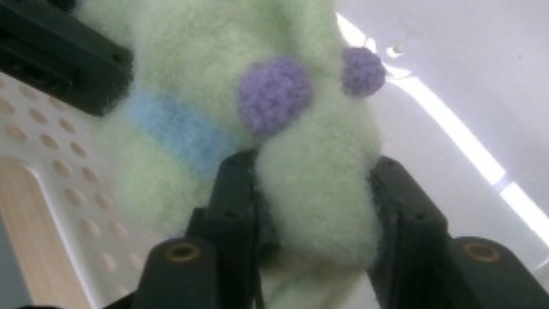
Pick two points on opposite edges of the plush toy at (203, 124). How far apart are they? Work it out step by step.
Real span ≈ 6.4 cm
Edge pixels: (100, 124), (374, 124)
Span in the image = 374 - 100 = 274 px
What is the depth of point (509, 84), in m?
0.155
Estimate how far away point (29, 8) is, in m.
0.102
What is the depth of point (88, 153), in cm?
18.3
